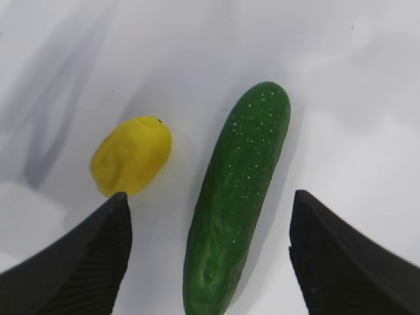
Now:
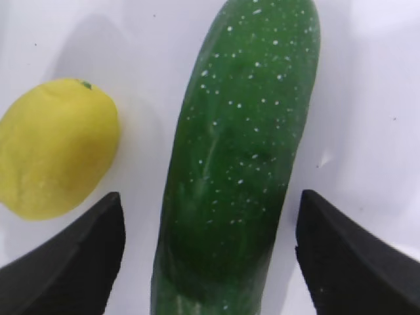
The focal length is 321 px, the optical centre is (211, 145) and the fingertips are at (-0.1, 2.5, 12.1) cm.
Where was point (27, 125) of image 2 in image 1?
[129, 139]
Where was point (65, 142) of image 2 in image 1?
[148, 151]
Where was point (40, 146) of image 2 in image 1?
[134, 151]
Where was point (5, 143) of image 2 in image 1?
[113, 148]
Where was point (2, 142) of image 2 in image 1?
[112, 147]
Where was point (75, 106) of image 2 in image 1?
[155, 131]
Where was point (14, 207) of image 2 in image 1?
[107, 188]
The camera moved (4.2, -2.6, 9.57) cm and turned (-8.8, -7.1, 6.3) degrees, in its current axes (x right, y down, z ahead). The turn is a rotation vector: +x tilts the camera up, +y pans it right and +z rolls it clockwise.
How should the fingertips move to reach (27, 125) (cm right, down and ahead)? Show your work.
Same point in image 1: (129, 139)
Lens distortion: small
Corrected for the turn = (129, 139) rotated by (8.8, 7.1, -6.3) degrees = (167, 97)
Disparity in x = 167 - 27 = 140 px
Pixels from centre = 167 - 211 = -44 px
Depth = (focal length · move right - pixels from centre · move ahead) / disparity = (321 · 4.2 - (-44) · 9.57) / 140 = (1348.2 - (-421.08)) / 140 = 1769.28 / 140 = 12.6 cm
Right of the camera = (x - centre x) · depth / focal length = (27 - 211) · 12.6 / 321 = -7.2 cm
Down from the camera = (y - centre y) · depth / focal length = (125 - 145) · 12.6 / 321 = -0.8 cm
From the fingertips = (right, down, depth) - fingertips = (-7.2, -0.8, 12.6) - (-0.1, 2.5, 12.1) = (-7.1, -3.3, 0.5) cm
Between the fingers? no
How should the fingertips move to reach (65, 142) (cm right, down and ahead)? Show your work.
Same point in image 1: (148, 151)
Lens distortion: small
Corrected for the turn = (148, 151) rotated by (8.8, 7.1, -6.3) degrees = (187, 106)
Disparity in x = 187 - 65 = 122 px
Pixels from centre = 187 - 211 = -24 px
Depth = (focal length · move right - pixels from centre · move ahead) / disparity = (321 · 4.2 - (-24) · 9.57) / 122 = (1348.2 - (-229.68)) / 122 = 1577.88 / 122 = 12.9 cm
Right of the camera = (x - centre x) · depth / focal length = (65 - 211) · 12.9 / 321 = -5.9 cm
Down from the camera = (y - centre y) · depth / focal length = (142 - 145) · 12.9 / 321 = -0.1 cm
From the fingertips = (right, down, depth) - fingertips = (-5.9, -0.1, 12.9) - (-0.1, 2.5, 12.1) = (-5.8, -2.6, 0.8) cm
Between the fingers? no
